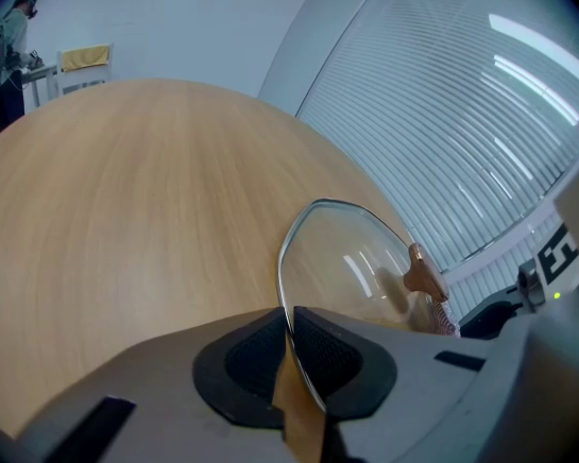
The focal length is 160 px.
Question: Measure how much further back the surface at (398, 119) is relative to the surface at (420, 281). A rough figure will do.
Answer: Around 24 cm.

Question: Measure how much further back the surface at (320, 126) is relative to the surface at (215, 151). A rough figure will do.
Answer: Around 51 cm.

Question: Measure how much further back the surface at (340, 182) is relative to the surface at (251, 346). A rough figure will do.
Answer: Around 27 cm.

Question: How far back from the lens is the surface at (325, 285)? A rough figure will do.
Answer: Around 16 cm.

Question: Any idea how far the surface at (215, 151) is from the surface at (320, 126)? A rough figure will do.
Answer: Around 70 cm.

